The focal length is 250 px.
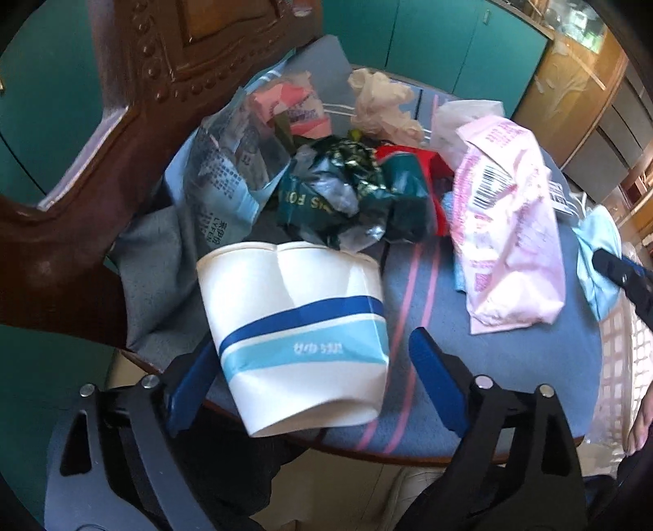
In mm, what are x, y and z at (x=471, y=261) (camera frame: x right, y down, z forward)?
(72, -1, 101)

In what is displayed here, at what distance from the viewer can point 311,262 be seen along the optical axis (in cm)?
8.4

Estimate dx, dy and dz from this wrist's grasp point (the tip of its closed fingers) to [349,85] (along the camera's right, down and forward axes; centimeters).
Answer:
(3.5, -22.2, 8.3)

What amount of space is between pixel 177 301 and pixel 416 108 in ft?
0.843

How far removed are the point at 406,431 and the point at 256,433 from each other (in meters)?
0.067

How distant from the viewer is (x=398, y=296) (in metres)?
0.118

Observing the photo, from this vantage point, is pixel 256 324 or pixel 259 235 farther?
pixel 259 235

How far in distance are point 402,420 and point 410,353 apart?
1.24 inches

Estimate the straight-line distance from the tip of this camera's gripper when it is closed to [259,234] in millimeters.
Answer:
59

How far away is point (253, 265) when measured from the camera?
0.080m

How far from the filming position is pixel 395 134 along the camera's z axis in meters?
0.139

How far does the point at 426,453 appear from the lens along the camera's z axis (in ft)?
0.261

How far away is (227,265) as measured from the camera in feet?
0.262

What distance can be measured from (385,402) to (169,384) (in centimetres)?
8.7

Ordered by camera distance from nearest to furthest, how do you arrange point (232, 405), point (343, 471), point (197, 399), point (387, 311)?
1. point (197, 399)
2. point (232, 405)
3. point (387, 311)
4. point (343, 471)

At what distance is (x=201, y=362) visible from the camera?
7.7cm

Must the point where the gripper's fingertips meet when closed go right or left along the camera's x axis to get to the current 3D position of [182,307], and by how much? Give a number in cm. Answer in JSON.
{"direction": "left", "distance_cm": 6.6}

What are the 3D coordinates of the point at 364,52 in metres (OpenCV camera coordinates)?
(0.266, -1.176, 1.011)

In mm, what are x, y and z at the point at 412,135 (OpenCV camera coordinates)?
(61, -82, 138)

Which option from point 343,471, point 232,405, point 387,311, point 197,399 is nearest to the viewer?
point 197,399

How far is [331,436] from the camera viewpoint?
0.282 feet

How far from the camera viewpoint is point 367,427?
0.088 meters

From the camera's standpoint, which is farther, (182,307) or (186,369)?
(182,307)

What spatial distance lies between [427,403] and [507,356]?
0.191ft

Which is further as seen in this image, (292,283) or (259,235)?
(259,235)

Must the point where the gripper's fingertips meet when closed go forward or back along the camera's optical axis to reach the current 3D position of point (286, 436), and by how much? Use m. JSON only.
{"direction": "back", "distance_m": 0.044}
